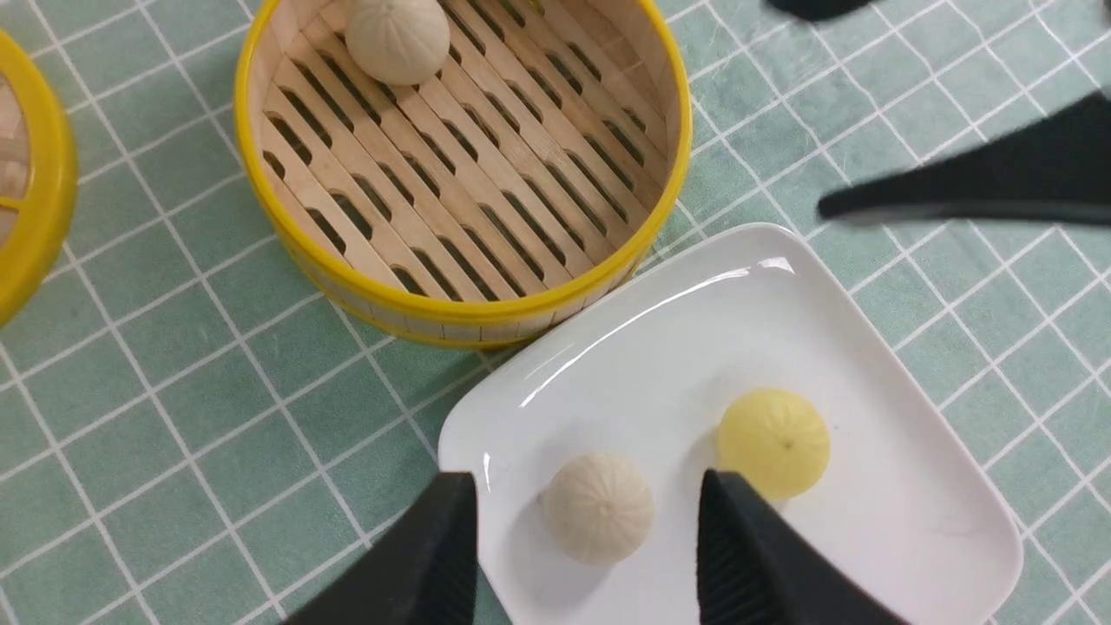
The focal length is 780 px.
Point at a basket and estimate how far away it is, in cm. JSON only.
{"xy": [469, 192], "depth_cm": 41.2}
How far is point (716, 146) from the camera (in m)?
0.47
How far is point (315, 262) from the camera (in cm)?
35.7
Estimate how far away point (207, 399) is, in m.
0.40
